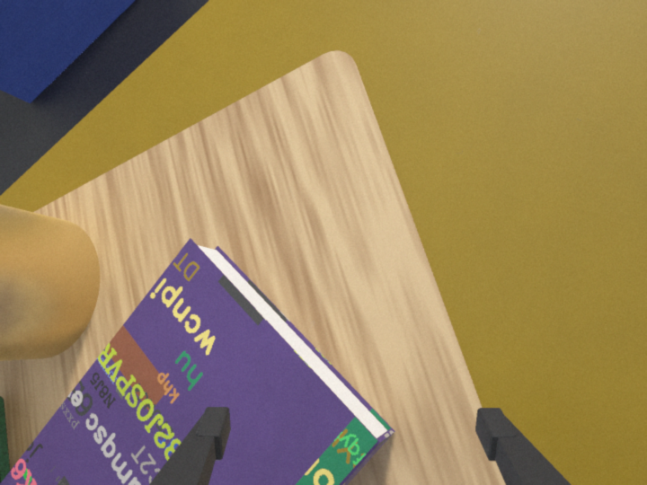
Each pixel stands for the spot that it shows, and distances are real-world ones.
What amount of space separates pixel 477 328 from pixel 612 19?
5.63 inches

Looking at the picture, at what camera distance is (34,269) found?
0.253m

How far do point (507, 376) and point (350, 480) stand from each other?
0.082m

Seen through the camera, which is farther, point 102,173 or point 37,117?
point 37,117

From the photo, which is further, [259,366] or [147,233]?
[147,233]

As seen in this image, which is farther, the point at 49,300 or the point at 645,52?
the point at 49,300

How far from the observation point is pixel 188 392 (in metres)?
0.226

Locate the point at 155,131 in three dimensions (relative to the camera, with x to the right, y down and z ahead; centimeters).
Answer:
(-10.3, -6.8, 29.6)

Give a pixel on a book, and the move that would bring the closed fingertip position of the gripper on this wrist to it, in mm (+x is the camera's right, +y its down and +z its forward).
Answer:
[195,367], offset (-70, -2, 60)

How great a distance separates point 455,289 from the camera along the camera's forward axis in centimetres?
21.2

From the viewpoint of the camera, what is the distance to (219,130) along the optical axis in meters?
0.276

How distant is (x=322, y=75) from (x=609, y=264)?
162 millimetres

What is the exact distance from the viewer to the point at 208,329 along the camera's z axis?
228 mm

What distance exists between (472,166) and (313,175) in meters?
0.078

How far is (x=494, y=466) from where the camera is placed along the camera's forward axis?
0.636ft

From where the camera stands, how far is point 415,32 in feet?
0.788

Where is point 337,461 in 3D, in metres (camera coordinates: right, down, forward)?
(0.006, 0.087, 0.194)

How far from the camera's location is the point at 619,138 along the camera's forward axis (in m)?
0.197
